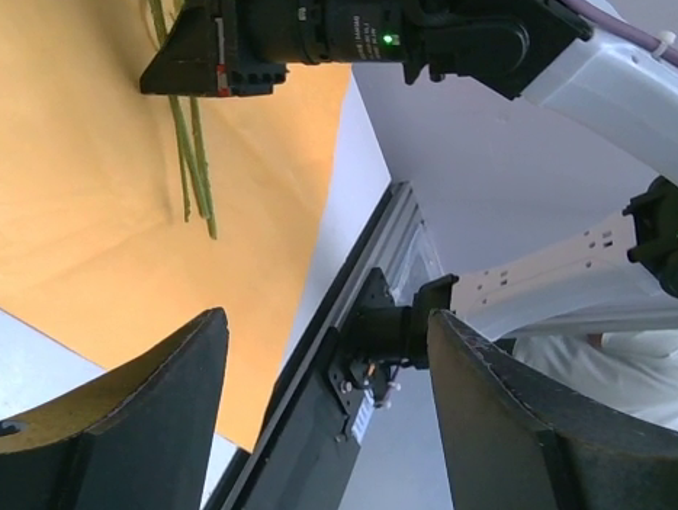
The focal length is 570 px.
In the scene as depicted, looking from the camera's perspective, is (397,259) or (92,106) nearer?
(92,106)

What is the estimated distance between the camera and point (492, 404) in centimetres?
8.9

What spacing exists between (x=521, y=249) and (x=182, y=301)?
0.625 meters

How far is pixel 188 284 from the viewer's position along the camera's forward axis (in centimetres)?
45.0

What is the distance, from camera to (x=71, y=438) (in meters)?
0.066

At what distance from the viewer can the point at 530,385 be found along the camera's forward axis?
93 millimetres

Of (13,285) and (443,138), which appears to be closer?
(13,285)

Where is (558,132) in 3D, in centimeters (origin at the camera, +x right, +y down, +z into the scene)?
(30.0, -16.7, 78.2)

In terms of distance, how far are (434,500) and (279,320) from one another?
1.504 ft

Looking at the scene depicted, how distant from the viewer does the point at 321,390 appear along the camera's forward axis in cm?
60.2

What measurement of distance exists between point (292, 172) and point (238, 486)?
0.312 metres

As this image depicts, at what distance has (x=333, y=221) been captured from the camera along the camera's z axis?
0.675m

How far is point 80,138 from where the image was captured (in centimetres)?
37.5

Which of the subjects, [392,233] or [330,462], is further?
[392,233]

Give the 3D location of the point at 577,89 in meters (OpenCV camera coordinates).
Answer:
(0.142, -0.098, 0.339)

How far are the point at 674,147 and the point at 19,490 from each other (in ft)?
1.311

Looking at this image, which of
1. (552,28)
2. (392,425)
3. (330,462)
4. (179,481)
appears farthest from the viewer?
(392,425)

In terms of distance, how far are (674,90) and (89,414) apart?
363mm

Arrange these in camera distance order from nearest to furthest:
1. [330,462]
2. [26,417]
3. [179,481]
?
[26,417] → [179,481] → [330,462]

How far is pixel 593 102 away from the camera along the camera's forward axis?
345 mm

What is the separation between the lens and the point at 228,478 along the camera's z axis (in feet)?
1.535

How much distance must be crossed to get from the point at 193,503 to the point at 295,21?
30.5 centimetres

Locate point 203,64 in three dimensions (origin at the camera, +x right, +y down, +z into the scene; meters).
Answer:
(-0.094, -0.132, 0.392)
